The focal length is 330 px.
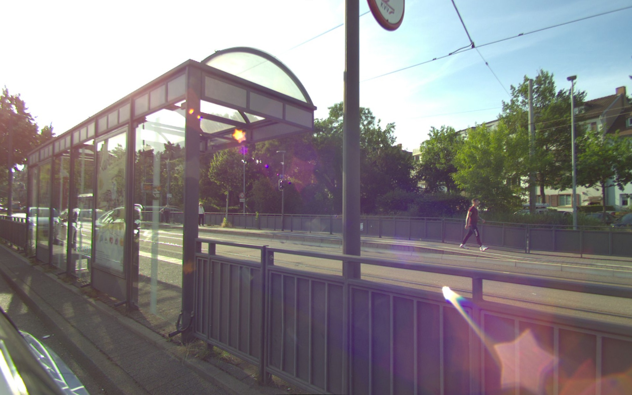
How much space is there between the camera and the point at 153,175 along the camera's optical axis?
11.9 ft

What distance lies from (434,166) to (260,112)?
30.1 metres

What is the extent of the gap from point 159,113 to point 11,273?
588 centimetres

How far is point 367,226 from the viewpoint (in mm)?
15416

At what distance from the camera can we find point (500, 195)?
69.3 ft

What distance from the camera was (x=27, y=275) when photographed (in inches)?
250

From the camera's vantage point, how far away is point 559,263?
27.9 feet

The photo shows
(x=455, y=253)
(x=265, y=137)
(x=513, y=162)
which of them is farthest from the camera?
(x=513, y=162)

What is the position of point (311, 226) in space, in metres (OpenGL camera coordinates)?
(0.00, -1.61, -17.74)

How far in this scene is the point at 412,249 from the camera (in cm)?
1101

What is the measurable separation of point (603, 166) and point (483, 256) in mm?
15354

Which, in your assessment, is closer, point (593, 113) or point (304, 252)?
point (304, 252)

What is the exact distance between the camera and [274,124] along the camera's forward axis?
16.2 ft

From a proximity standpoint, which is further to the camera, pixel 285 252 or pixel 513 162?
pixel 513 162

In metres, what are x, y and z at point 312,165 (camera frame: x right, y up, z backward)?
(0.14, 2.87, -31.40)

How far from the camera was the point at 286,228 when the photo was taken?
19.0m

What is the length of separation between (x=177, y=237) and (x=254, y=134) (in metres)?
14.9

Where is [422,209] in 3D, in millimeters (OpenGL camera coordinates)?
(8155, -901, -23957)

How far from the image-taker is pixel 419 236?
1375cm

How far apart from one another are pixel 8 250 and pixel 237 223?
13.0 meters

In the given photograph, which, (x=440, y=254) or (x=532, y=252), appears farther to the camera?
(x=532, y=252)

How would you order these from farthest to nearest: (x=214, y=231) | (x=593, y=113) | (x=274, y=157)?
(x=593, y=113) > (x=274, y=157) > (x=214, y=231)

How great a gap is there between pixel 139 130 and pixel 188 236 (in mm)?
16291
